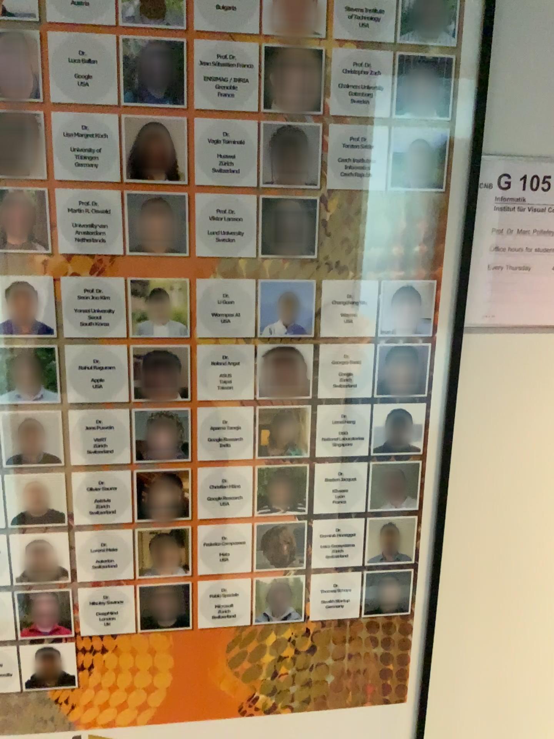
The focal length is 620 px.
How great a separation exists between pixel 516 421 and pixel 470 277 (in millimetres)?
220

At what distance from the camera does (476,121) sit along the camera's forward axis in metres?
0.75

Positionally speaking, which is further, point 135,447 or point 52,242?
point 135,447

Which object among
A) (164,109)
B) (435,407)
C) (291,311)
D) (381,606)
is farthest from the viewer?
(381,606)

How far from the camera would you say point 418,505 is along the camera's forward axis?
837mm

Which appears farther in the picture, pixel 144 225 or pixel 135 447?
pixel 135 447

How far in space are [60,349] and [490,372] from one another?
1.82 ft

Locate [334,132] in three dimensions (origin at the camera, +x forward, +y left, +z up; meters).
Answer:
(0.71, -0.07, 0.26)

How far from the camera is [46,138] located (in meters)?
0.67

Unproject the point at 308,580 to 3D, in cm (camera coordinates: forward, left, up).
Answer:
(84, -4, -30)

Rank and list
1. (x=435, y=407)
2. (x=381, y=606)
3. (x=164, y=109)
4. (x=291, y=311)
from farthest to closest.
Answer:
1. (x=381, y=606)
2. (x=435, y=407)
3. (x=291, y=311)
4. (x=164, y=109)

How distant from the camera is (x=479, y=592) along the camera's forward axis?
0.92m

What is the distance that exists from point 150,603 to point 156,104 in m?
0.62

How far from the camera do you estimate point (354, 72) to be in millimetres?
699

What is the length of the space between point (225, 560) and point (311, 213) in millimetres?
460

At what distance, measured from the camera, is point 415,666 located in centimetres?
91

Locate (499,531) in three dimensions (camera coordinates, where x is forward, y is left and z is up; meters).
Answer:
(0.90, -0.32, -0.25)

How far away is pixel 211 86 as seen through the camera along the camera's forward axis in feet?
2.24

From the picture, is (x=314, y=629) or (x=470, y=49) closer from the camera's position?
(x=470, y=49)

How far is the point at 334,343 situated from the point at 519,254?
0.27 meters

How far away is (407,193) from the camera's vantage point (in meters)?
0.74

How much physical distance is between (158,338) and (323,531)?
1.11ft

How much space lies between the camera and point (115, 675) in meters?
0.84
